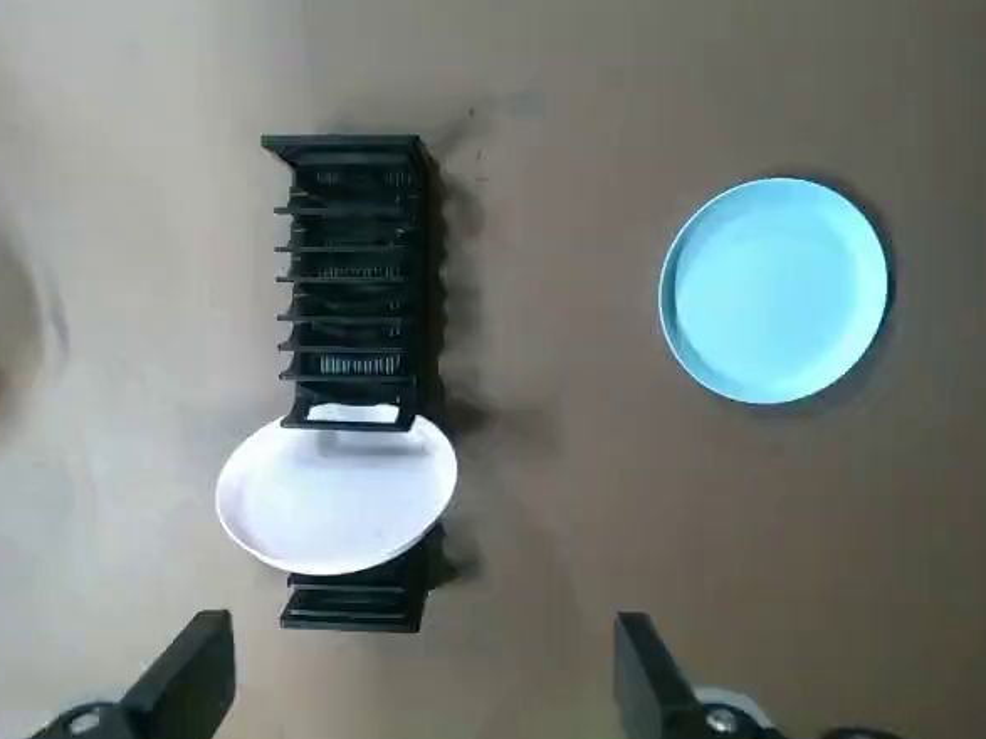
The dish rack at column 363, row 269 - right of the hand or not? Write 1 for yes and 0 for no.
0

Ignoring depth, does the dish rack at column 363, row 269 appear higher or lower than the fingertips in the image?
higher

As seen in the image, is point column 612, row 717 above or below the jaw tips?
below

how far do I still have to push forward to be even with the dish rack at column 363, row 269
0.395 m

